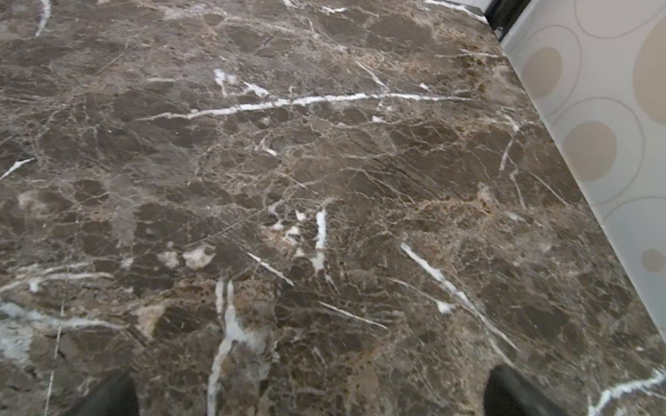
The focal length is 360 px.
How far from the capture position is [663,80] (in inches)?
12.89

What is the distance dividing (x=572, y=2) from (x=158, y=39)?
0.435 m

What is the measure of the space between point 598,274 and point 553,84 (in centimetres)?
24.3

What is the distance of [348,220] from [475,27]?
1.004 ft

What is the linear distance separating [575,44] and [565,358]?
1.079 feet

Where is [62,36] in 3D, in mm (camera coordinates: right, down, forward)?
(-192, -113, 237)

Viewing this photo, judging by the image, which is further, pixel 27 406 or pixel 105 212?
pixel 105 212

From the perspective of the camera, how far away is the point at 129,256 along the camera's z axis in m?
0.183

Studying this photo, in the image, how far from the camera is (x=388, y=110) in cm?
29.9

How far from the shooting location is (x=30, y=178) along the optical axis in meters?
0.186

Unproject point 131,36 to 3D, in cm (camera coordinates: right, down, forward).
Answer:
(-15.2, -12.1, 25.6)

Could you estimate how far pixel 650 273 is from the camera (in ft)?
1.104

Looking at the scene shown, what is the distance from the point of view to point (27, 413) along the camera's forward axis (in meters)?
0.144

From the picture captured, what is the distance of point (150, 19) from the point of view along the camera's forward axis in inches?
10.64

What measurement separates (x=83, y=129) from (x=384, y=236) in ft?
0.644

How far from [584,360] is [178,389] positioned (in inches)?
9.15

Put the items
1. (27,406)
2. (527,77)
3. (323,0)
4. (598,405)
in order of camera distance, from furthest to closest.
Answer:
(527,77), (323,0), (598,405), (27,406)

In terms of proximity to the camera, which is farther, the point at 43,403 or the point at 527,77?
the point at 527,77

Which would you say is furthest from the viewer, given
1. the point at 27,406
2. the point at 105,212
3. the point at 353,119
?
the point at 353,119

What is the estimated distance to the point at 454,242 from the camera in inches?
9.93

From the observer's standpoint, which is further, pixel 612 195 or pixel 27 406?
pixel 612 195

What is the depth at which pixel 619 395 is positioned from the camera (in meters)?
0.232

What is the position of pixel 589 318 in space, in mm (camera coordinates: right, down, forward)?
(166, 66, 253)
